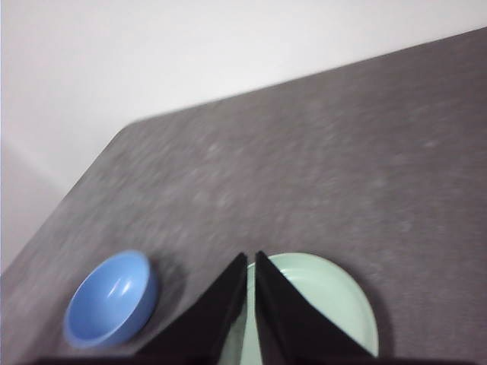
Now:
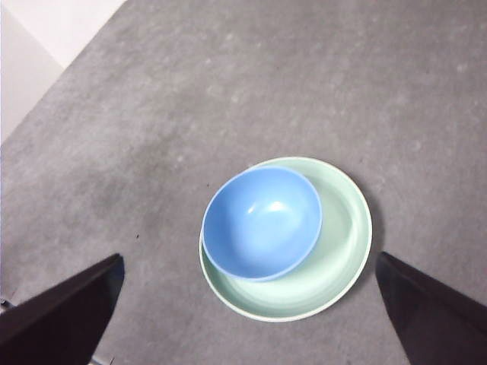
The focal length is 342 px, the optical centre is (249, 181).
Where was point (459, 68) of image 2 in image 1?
[429, 145]
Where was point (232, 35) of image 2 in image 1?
[215, 145]
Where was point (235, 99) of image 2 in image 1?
[222, 203]
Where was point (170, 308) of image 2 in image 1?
out of view
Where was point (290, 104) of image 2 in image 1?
[274, 201]
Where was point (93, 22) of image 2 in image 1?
[94, 151]
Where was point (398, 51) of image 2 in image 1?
[367, 138]
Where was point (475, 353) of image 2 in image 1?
on the gripper
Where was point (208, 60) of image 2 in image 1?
[195, 170]
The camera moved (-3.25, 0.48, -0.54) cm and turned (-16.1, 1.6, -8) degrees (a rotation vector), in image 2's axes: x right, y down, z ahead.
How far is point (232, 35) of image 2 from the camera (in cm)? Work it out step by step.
In image 1: (215, 145)
Lens distortion: small
Without the rotation = (215, 145) rotated by (16.1, -1.6, 8) degrees = (215, 36)
Shift in x = 215 − 232 = -17 px
Pixels from centre = 215 − 249 = -34 px
Depth = (focal length × move right − pixels from centre × move ahead) / shift = (342 × (-3.25) − (-34) × (-0.54)) / (-17) = (-1111.5 − 18.36) / (-17) = -1129.86 / (-17) = 66.5 cm
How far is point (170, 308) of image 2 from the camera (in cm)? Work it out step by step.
In image 1: out of view, so can't triangulate
Depth by eye ≈ 40.7 cm
